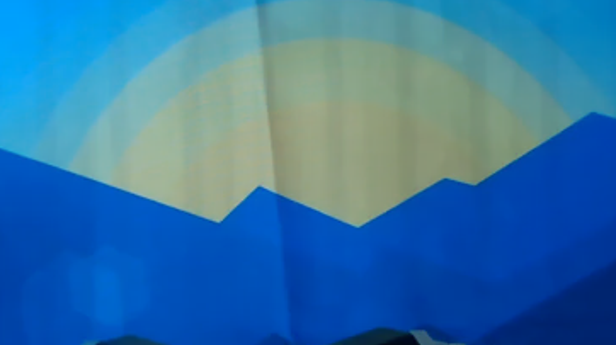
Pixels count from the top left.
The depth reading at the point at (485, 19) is 0.43 meters.
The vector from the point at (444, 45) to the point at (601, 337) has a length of 0.18 meters.
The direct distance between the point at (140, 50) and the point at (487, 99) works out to 0.19 meters.
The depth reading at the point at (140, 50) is 0.41 meters.
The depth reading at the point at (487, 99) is 0.43 meters.
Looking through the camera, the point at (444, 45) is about 0.43 meters away.
